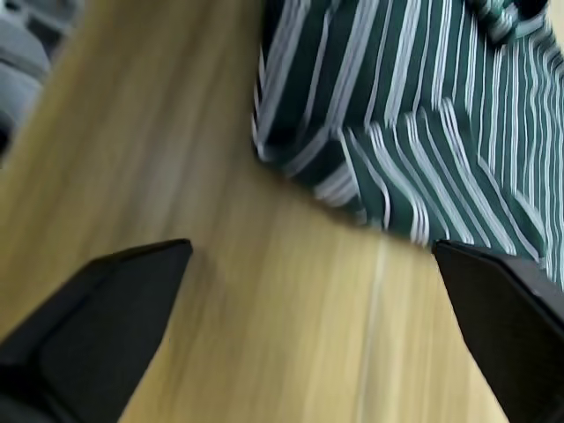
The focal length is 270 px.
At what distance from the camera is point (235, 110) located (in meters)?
0.126

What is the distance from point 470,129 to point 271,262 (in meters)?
0.189

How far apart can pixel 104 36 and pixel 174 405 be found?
146 mm

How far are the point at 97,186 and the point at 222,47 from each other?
3.30 inches

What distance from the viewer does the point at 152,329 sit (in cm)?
7.6

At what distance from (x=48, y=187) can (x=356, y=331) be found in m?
0.146

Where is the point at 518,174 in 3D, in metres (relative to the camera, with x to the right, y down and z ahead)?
(0.199, -0.044, 0.231)

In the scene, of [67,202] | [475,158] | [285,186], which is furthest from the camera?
[475,158]

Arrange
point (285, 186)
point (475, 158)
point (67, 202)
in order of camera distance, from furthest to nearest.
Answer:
1. point (475, 158)
2. point (285, 186)
3. point (67, 202)

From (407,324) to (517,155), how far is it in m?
0.196

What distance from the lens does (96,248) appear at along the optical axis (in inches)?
3.84

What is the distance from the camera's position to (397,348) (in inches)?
5.94

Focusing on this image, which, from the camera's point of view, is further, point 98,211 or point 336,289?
point 336,289

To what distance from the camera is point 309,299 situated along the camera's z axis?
5.17 inches

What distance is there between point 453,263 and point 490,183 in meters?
0.168

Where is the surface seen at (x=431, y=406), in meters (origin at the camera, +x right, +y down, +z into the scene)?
(0.083, 0.105, 0.155)

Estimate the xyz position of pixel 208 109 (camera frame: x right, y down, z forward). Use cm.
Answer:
(-3.6, -5.2, 12.1)

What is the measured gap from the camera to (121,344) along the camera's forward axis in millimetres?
63

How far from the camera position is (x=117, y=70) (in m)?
0.107

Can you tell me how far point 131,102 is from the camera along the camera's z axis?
10.8 centimetres

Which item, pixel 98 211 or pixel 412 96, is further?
pixel 412 96

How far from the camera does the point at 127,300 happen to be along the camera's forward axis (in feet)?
0.216

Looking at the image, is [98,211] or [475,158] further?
[475,158]
